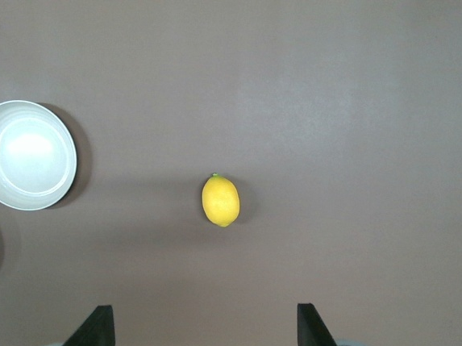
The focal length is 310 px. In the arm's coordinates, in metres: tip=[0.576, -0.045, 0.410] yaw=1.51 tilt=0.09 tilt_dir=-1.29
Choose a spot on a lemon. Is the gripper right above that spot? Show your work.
Lemon: at (220, 198)
Going straight down, the gripper lands at: (236, 198)
Error right in the image: about -0.026 m
Error up in the image: about 0.002 m
Image right, in the arm's axes = (cos(yaw), sin(yaw)) = (cos(1.51), sin(1.51)) = (0.061, 0.998)
Image up, in the arm's axes = (-sin(yaw), cos(yaw)) = (-0.998, 0.061)
Move = error right * image right + error up * image up = -0.026 * (0.061, 0.998) + 0.002 * (-0.998, 0.061) = (-0.004, -0.026) m
Goal = tip + move = (0.576, -0.045) + (-0.004, -0.026) = (0.572, -0.071) m
Length of the move = sqrt((-0.004)^2 + (-0.026)^2) = 0.026 m
Lined up (within 0.02 m)? 0.026 >= 0.02, so no
